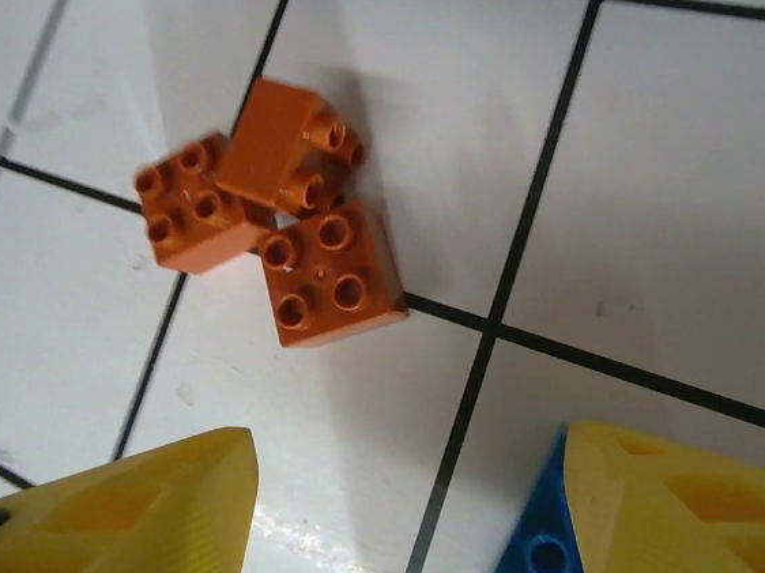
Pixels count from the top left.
Getting the TCP in line with the blue lego at [539, 542] takes 3 centimetres right and 3 centimetres down.
From where the picture was taken, the blue lego at [539, 542] is about 11 centimetres away.
